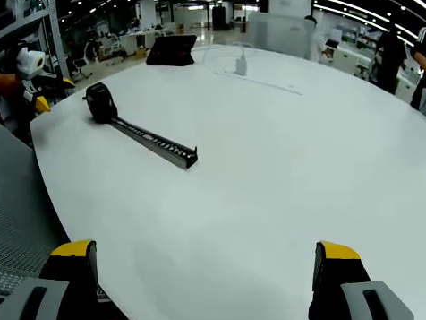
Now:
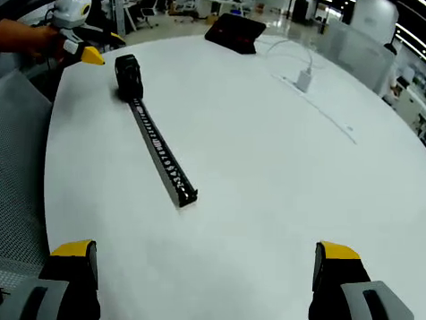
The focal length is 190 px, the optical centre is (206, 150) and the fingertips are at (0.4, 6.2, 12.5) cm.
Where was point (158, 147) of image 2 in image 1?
[150, 138]
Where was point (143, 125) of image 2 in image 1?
[129, 131]
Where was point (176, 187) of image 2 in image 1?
[179, 154]
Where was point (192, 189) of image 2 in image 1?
[191, 150]
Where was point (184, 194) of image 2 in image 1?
[186, 156]
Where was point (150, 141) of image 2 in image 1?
[141, 137]
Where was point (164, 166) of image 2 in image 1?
[161, 147]
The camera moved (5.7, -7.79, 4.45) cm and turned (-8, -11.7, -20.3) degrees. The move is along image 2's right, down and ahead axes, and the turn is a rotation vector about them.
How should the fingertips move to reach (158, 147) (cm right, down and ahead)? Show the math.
Match in image 1: (150, 138)
Lens distortion: small
With the camera's turn undone = (150, 138) rotated by (8, 11.7, 20.3) degrees = (201, 100)
Parallax in y = 100 - 147 = -47 px
Pixels from centre = 100 - 150 = -50 px
Depth = (focal length × move down - pixels from centre × move ahead) / parallax = (190 × (-7.79) - (-50) × 4.45) / (-47) = (-1480.1 - (-222.5)) / (-47) = -1257.6 / (-47) = 26.8 cm
Right of the camera = (x - centre x) × depth / focal length = (158 - 206) × 26.8 / 190 = -6.8 cm
Down from the camera = (y - centre y) × depth / focal length = (147 - 150) × 26.8 / 190 = -0.4 cm
Offset = (right, down, depth) - fingertips = (-6.8, -0.4, 26.8) - (0.4, 6.2, 12.5) = (-7.2, -6.6, 14.3) cm
If I closed now, would that point be between the fingertips? no
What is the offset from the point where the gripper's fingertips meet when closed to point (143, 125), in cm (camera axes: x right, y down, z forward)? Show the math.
Match in image 1: (129, 131)
Lens distortion: small
With the camera's turn undone = (129, 131) rotated by (8, 11.7, 20.3) degrees = (184, 87)
Parallax in x = 184 - 143 = 41 px
Pixels from centre = 184 - 206 = -22 px
Depth = (focal length × move right - pixels from centre × move ahead) / parallax = (190 × 5.7 - (-22) × 4.45) / 41 = (1083 - (-97.9)) / 41 = 1180.9 / 41 = 28.8 cm
Right of the camera ≈ -9.9 cm
Down from the camera ≈ -3.9 cm
Offset = (right, down, depth) - fingertips = (-9.9, -3.9, 28.8) - (0.4, 6.2, 12.5) = (-10.3, -10.1, 16.3) cm
If I closed now, would that point be between the fingertips? no
